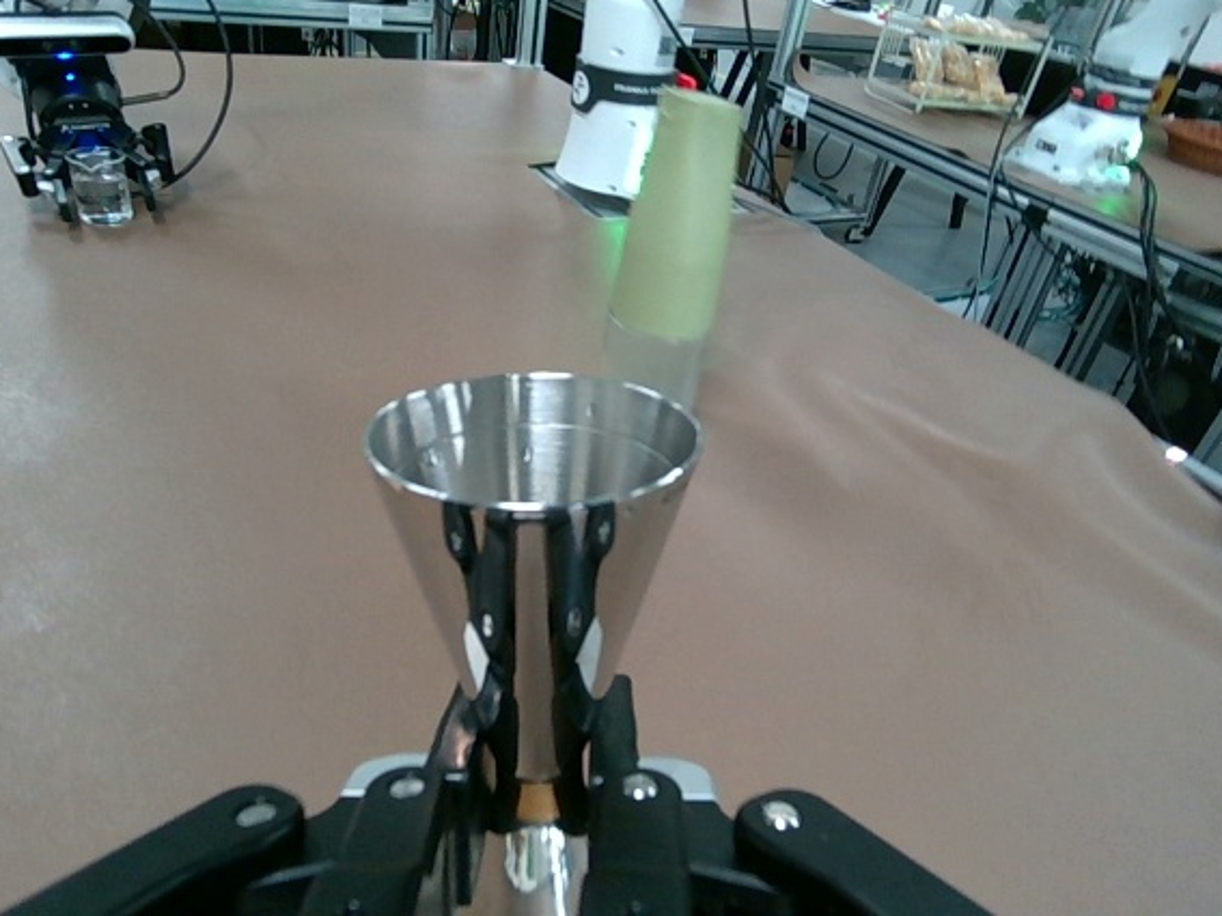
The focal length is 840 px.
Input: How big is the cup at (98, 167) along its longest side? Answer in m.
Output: 0.072 m
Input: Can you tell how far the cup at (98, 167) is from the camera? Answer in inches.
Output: 28.9 in
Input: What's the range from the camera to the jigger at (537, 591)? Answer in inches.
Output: 4.0 in
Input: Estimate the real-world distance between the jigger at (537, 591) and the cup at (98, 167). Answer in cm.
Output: 80.5 cm
